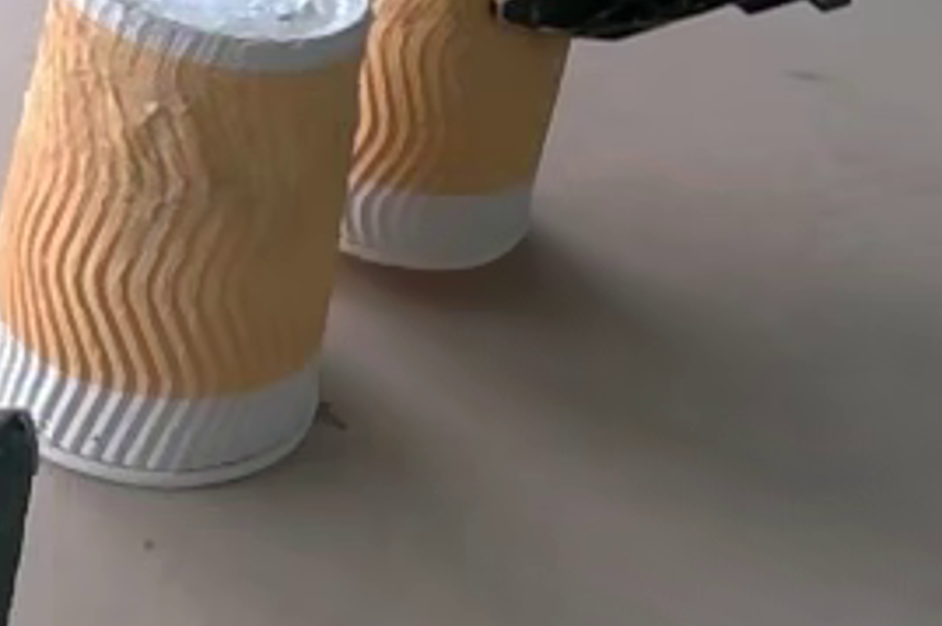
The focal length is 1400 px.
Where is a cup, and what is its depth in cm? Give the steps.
Pixel: (159, 278)
Edges: (11, 160), (332, 232)
Size in pixels = sqrt((332 - 11)^2 + (232 - 160)^2) = 329 px
Real size: about 5.5 cm
Distance = focal length * real size / size in pixels = 1400 * 5.5 / 329 = 23.4 cm
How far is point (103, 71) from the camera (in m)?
0.213
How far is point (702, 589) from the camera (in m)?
0.259
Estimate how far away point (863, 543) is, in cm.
28.1
